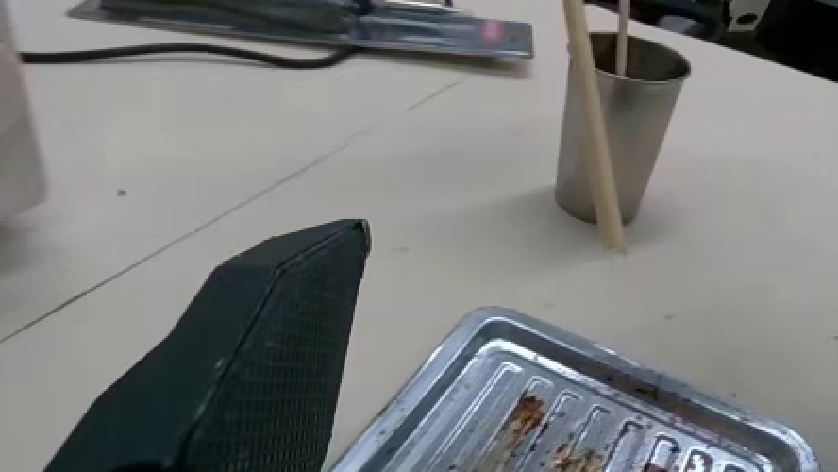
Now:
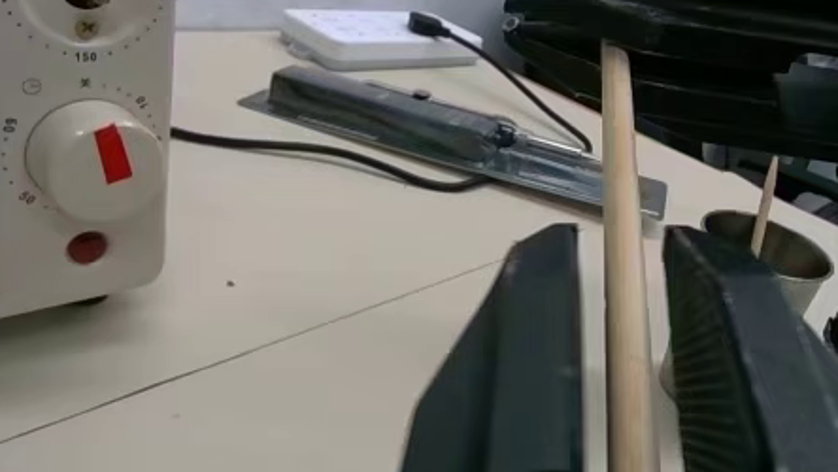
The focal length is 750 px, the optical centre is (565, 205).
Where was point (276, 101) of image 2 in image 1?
[109, 5]
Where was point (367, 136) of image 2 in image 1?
[219, 27]
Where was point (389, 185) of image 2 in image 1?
[256, 72]
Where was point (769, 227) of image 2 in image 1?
[630, 41]
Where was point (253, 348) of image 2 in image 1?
[164, 246]
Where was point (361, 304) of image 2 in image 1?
[259, 187]
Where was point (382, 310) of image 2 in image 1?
[281, 189]
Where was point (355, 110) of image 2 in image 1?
[200, 1]
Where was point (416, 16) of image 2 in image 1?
out of view
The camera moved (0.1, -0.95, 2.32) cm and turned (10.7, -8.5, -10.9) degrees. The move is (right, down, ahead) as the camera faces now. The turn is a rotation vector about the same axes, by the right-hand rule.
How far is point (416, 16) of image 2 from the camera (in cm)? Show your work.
Same point in image 1: out of view, so can't triangulate
Depth ≈ 74.2 cm
